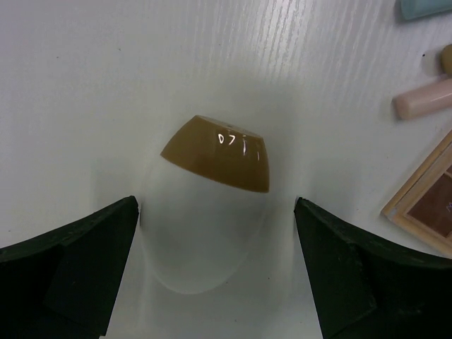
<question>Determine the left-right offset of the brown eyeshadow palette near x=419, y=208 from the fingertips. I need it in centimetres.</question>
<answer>10.3 right</answer>
